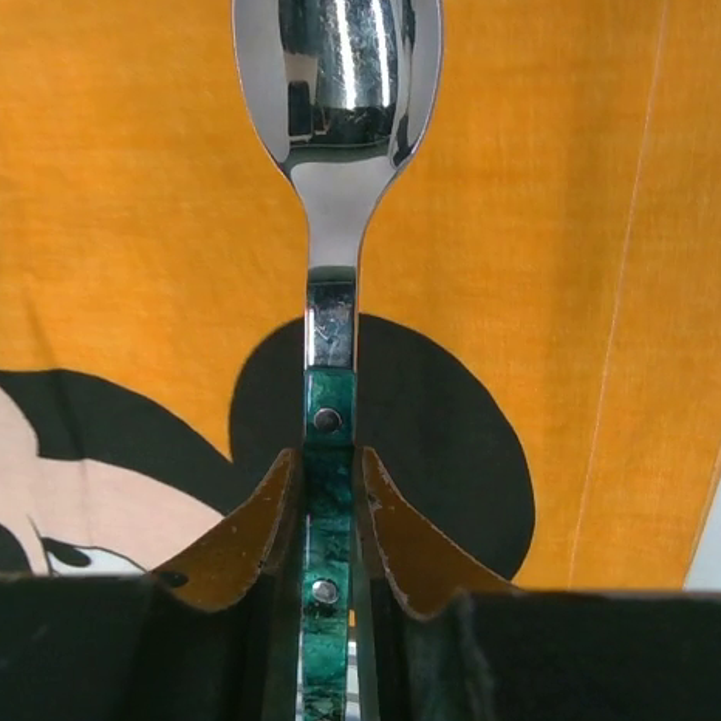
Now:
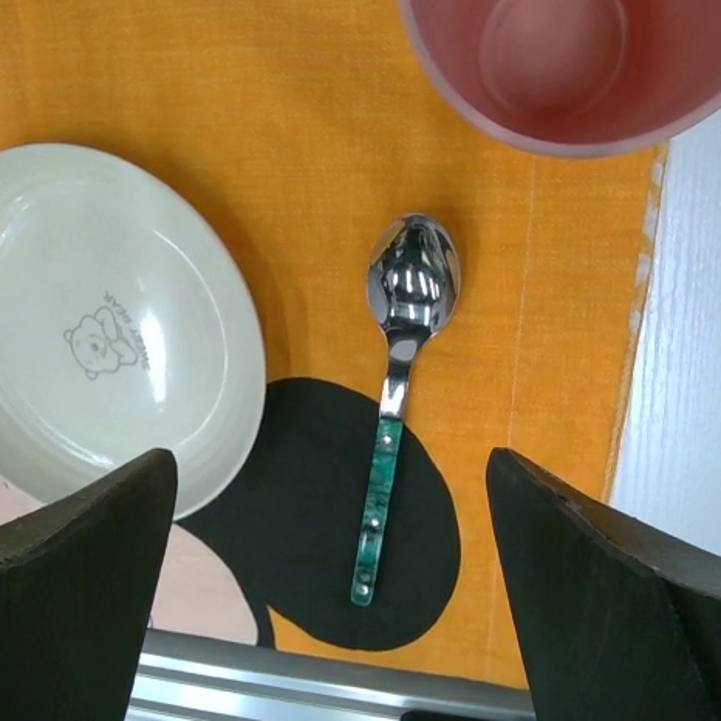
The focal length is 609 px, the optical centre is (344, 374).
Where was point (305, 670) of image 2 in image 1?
hidden
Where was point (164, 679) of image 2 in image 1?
hidden
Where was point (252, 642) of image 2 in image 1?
hidden
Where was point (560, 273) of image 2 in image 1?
[691, 155]
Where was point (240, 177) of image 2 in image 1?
hidden
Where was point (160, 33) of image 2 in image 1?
out of view
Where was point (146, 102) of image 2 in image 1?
out of view
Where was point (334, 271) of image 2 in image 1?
hidden
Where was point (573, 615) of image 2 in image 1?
on the gripper
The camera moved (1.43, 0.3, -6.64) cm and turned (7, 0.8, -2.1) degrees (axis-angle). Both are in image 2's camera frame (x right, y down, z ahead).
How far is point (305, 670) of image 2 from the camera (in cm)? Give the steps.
Same point in image 1: hidden, so can't triangulate
Depth by eye ≈ 36.8 cm
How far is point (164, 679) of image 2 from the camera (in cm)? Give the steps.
Same point in image 1: hidden, so can't triangulate
Depth by eye ≈ 39.8 cm
